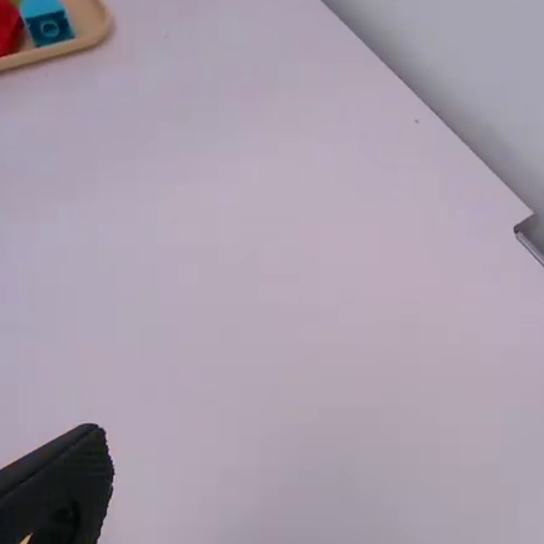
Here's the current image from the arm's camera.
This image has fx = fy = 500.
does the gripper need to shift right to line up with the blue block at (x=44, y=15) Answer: No
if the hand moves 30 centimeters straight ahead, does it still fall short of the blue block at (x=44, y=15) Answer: Yes
